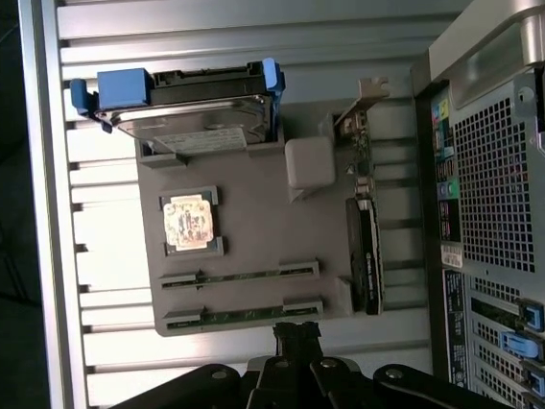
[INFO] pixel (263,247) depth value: 0.357 meters
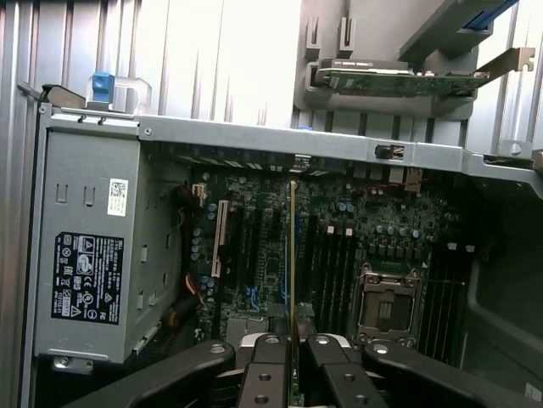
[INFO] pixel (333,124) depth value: 0.390 meters
